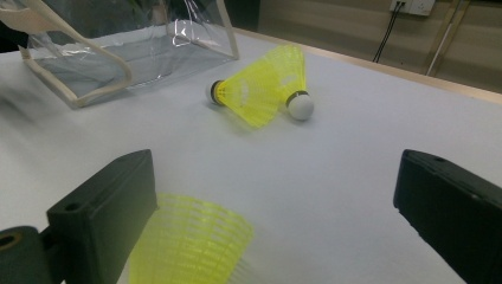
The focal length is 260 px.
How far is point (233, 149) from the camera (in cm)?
23.2
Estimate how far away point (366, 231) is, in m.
0.167
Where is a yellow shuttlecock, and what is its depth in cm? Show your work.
Location: (284, 56)
Edges: (280, 46), (307, 118)
Size in pixels = √((307 − 280)² + (118 − 46)²) = 77 px
True size ≈ 8.5 cm
Depth = focal length × true size / size in pixels = 260 × 8.5 / 77 = 28.7 cm
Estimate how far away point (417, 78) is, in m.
0.425
